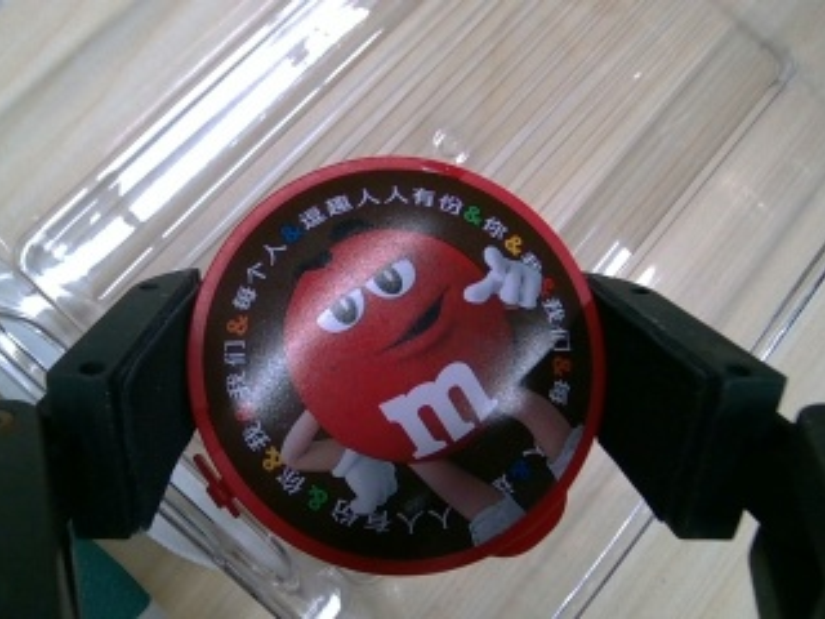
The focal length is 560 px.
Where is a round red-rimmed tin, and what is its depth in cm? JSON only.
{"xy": [398, 357], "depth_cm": 7.8}
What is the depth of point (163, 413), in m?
0.080
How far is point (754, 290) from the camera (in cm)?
20.7
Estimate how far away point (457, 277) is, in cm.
8.1
